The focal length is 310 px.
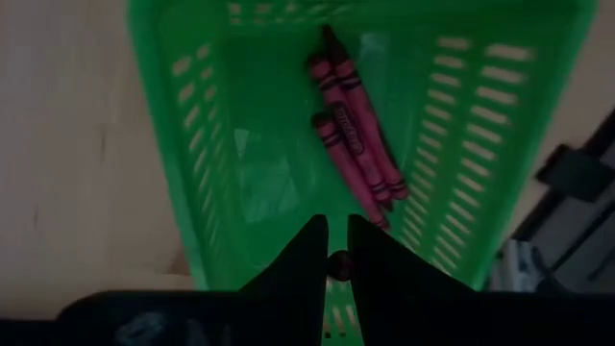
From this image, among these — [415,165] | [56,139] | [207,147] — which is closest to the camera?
[207,147]

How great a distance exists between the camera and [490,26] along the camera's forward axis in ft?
0.338

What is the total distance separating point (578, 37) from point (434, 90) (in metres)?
0.054

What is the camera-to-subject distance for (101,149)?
0.129 metres

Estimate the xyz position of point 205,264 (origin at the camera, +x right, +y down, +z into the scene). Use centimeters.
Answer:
(-3.2, 2.8, 9.6)

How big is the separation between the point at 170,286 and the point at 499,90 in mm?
184

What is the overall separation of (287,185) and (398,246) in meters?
0.083

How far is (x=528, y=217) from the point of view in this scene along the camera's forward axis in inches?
8.21

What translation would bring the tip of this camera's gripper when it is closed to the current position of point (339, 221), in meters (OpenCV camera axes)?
(0.006, 0.006, 0.062)

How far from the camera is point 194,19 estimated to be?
0.085 metres

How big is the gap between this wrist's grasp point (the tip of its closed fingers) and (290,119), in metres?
0.055

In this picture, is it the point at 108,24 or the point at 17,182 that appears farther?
the point at 17,182

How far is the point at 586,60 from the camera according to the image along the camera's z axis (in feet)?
0.510

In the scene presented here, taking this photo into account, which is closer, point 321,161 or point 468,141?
point 468,141

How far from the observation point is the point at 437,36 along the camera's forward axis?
0.125m

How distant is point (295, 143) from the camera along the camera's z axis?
0.470 ft

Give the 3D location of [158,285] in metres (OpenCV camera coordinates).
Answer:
(-0.085, 0.062, 0.173)

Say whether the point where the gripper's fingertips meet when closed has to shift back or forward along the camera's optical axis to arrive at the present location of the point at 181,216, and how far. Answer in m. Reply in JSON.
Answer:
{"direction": "back", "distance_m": 0.026}

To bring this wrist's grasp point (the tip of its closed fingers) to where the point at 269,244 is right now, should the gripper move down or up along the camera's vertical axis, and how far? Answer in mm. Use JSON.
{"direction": "down", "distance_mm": 19}

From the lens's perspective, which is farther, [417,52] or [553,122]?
[553,122]

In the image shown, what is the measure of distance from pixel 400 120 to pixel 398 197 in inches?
1.57

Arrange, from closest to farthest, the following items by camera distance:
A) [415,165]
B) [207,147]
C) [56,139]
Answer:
[207,147], [56,139], [415,165]

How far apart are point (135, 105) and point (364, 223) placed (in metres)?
0.100

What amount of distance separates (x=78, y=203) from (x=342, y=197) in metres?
0.124

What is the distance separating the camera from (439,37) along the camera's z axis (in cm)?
12.5

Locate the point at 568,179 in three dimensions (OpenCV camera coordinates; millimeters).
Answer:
(157, 2, 187)

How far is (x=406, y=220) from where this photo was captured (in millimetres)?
170
